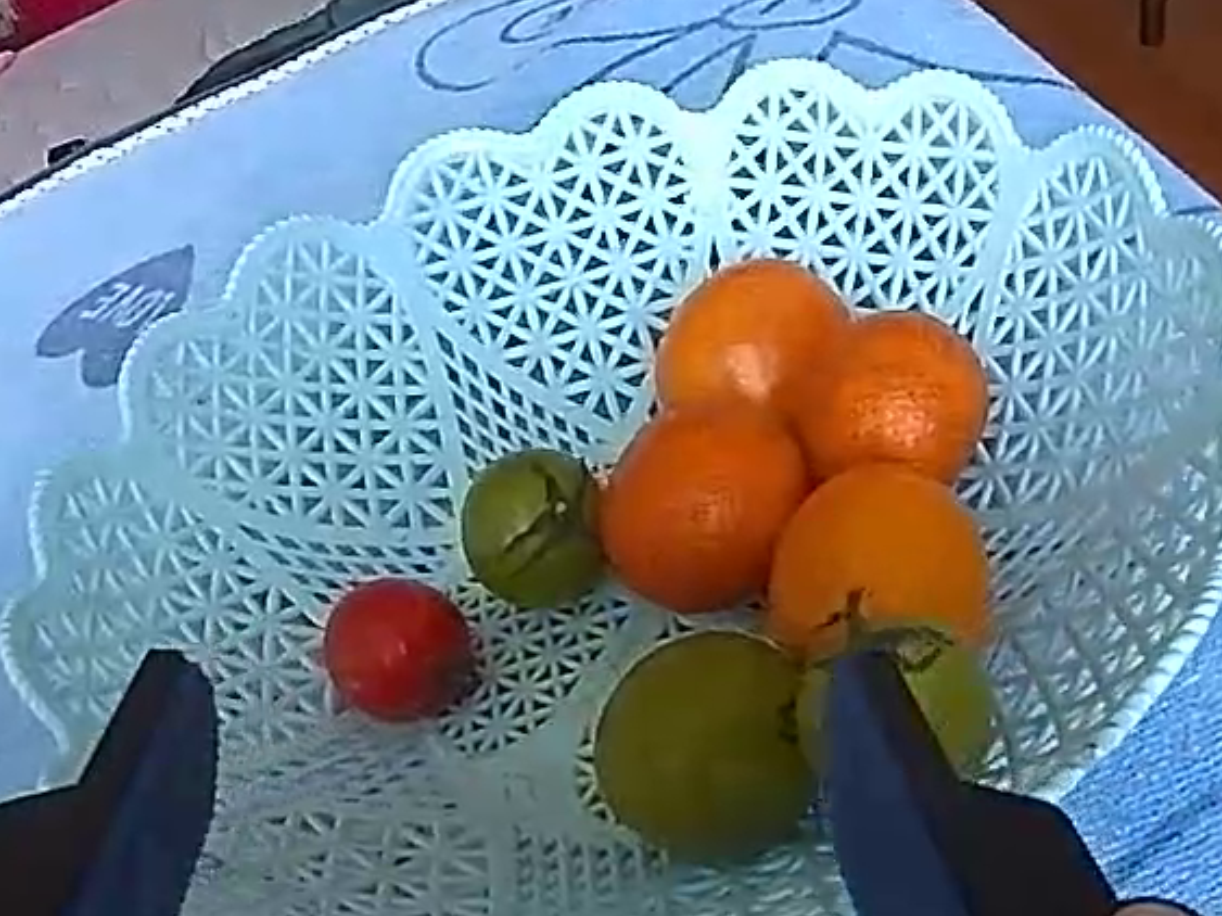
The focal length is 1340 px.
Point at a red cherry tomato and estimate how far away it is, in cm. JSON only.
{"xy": [393, 643], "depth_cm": 23.6}
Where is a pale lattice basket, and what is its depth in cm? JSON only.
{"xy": [309, 426], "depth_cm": 29.0}
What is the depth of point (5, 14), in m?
2.977
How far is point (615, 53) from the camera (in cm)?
42.6
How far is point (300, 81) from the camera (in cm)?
53.7
